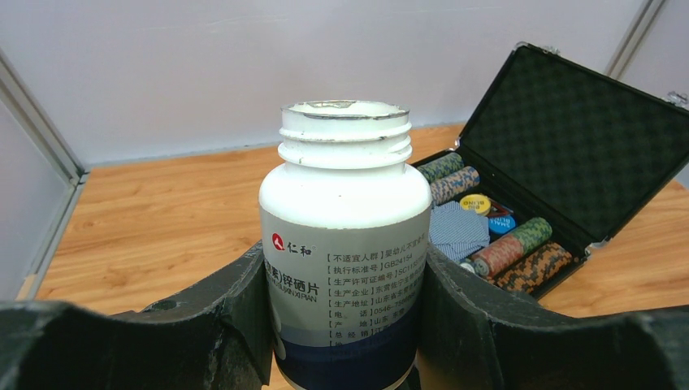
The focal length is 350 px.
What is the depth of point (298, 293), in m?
0.094
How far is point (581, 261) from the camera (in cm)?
50.0
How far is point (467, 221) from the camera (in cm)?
55.5
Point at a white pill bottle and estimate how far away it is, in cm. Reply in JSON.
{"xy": [345, 197], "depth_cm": 8.5}
